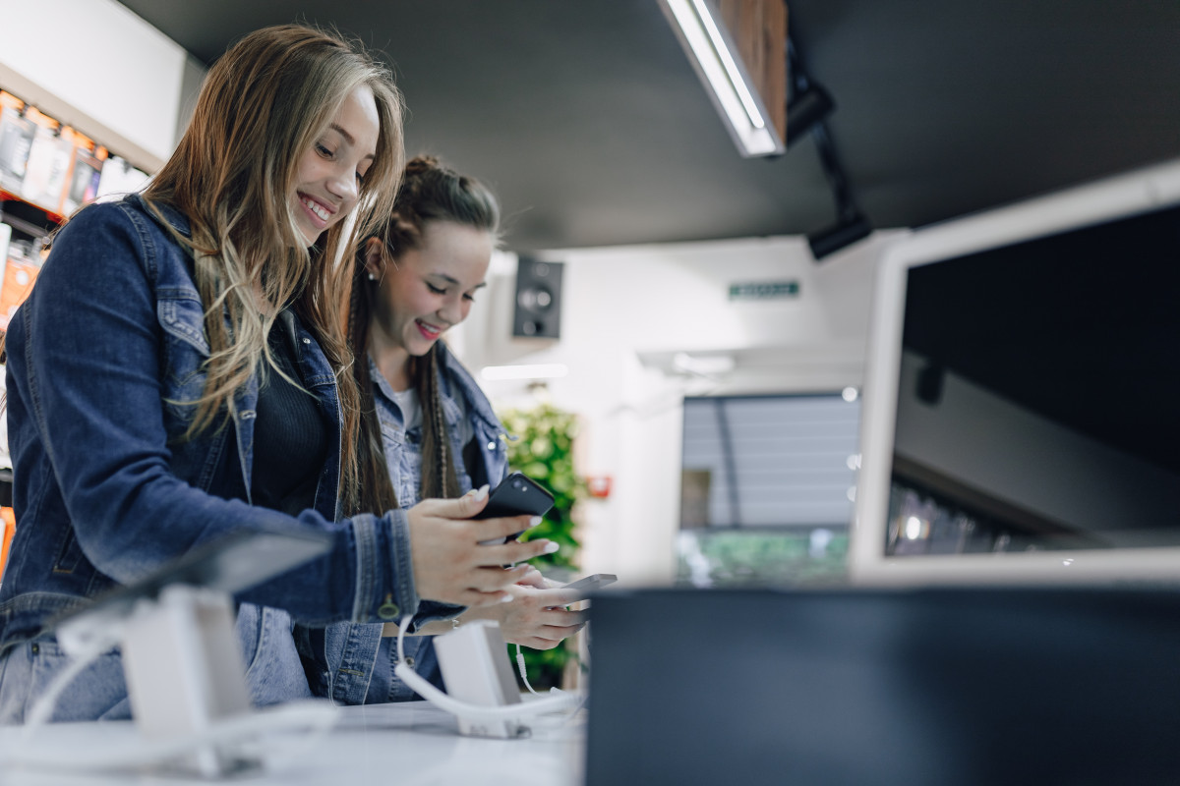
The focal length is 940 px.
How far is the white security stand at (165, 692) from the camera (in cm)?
51.9
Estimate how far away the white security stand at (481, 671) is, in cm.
78.6
